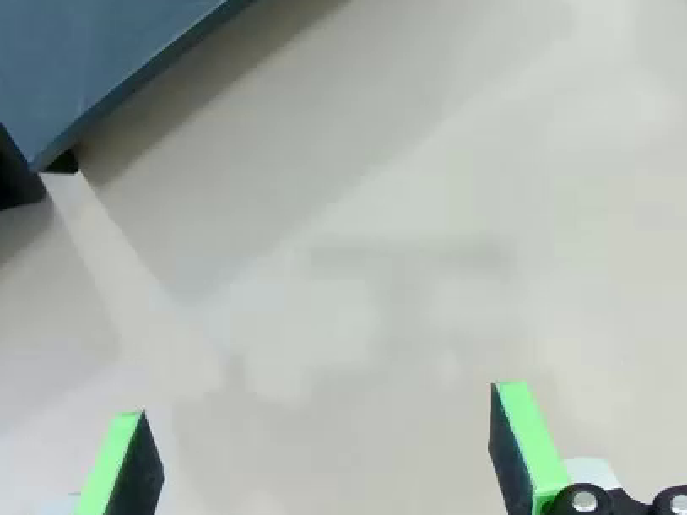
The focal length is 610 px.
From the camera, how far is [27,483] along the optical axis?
0.26m

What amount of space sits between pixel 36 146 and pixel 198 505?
164 mm

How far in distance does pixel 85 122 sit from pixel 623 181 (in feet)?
0.70

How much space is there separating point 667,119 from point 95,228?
260mm

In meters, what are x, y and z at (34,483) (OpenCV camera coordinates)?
(-0.149, 0.111, 0.258)

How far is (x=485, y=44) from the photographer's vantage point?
248 mm

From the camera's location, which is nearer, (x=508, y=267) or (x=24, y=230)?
(x=508, y=267)

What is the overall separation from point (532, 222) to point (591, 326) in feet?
0.16

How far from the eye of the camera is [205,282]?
0.25 metres

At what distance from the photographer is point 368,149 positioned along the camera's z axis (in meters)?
0.25

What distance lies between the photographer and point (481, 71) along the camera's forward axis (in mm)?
248

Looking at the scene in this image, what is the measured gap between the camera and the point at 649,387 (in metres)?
0.23

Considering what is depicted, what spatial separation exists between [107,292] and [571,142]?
0.693 ft

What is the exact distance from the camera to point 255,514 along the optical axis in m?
0.25

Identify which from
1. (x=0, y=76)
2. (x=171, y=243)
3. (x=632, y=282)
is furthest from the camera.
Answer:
(x=171, y=243)

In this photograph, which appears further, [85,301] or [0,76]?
[85,301]

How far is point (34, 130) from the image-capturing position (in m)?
0.20

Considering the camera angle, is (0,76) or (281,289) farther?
(281,289)

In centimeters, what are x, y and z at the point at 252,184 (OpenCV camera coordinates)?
(-3.8, -3.1, 25.5)

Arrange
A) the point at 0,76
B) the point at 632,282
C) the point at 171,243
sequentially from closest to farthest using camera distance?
the point at 0,76 → the point at 632,282 → the point at 171,243

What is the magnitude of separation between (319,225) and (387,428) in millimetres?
87

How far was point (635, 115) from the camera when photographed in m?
0.24

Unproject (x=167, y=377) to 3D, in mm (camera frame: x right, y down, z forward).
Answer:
(-75, 52, 254)
